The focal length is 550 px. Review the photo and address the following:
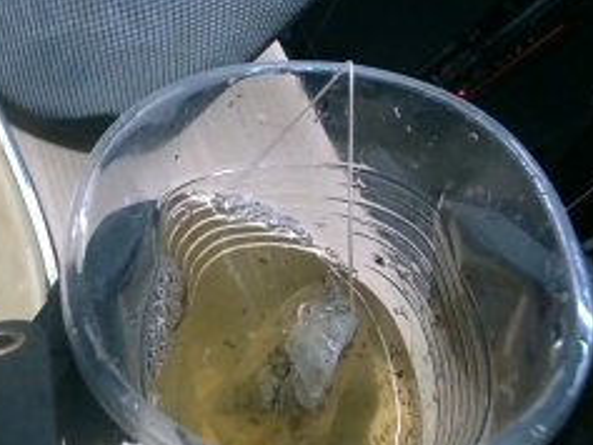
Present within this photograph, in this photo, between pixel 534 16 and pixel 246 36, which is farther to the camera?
pixel 534 16

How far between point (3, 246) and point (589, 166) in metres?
2.010

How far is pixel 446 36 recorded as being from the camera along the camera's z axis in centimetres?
159.5

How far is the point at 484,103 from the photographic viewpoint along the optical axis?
2.027 m

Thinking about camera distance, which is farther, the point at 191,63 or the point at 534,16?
the point at 534,16

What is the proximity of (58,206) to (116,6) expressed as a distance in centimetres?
10.9

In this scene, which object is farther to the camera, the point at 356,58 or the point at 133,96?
the point at 356,58

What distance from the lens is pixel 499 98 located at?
6.449 ft

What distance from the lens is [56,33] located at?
0.839ft

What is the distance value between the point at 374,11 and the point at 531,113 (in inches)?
22.34

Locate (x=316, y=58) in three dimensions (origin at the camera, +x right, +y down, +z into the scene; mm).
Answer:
(62, -533, 1761)

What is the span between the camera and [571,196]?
1.890 metres

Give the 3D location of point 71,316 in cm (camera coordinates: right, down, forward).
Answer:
(-3.2, 1.3, 7.5)

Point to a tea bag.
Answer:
(311, 343)

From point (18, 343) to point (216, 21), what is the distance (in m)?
0.225

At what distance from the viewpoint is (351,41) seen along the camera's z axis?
5.554ft

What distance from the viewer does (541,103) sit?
169.4 cm

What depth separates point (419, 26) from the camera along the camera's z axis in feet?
5.254
